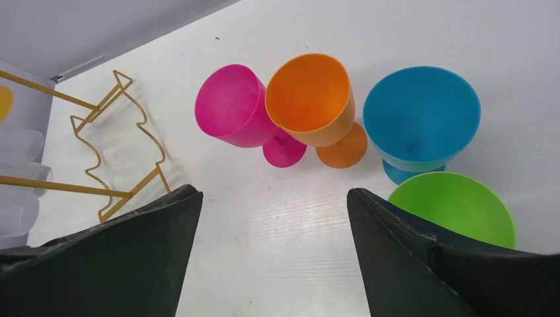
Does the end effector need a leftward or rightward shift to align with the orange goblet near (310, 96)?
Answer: Right.
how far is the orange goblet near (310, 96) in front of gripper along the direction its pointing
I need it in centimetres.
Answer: 17.9 cm.
